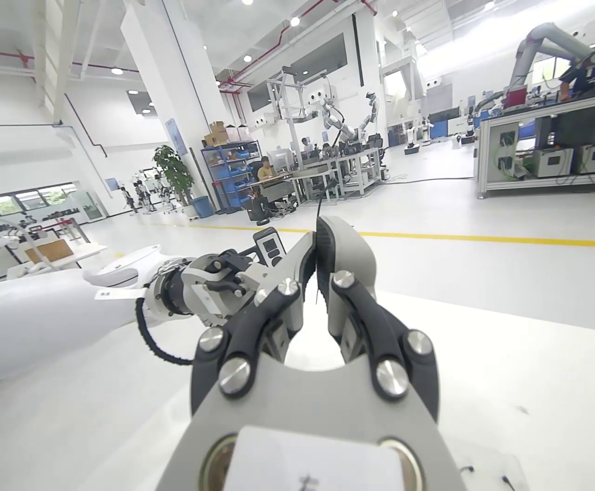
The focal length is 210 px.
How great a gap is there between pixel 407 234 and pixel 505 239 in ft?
2.501

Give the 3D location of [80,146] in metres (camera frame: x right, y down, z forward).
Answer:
(-6.425, -2.267, 5.669)

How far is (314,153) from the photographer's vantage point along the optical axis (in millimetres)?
4206

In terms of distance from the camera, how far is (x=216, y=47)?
18.180 feet

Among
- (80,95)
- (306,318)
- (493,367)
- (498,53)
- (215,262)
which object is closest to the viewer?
(215,262)

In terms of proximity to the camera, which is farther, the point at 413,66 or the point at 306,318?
the point at 413,66

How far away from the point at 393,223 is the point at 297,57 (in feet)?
20.787

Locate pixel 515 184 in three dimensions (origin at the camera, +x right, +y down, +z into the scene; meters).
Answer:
(2.247, -0.501, 2.329)

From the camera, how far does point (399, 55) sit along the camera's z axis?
236.66 inches

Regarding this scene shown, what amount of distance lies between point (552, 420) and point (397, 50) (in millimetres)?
8117

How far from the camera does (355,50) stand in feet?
18.417

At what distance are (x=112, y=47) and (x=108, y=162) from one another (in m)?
2.930

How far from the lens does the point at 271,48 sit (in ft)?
19.732

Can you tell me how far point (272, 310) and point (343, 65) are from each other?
7.468m

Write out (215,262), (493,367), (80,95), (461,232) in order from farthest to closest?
(80,95) > (461,232) > (493,367) > (215,262)

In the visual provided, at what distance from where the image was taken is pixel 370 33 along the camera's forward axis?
17.628 ft

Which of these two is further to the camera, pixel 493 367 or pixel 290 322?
pixel 493 367

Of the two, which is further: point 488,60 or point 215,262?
point 488,60

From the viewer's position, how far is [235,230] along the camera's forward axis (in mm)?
3673

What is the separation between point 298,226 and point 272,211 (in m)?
1.006

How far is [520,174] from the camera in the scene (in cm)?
237.5

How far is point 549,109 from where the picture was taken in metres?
2.032

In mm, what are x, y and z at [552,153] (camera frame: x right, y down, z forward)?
(2478, -796, 2161)
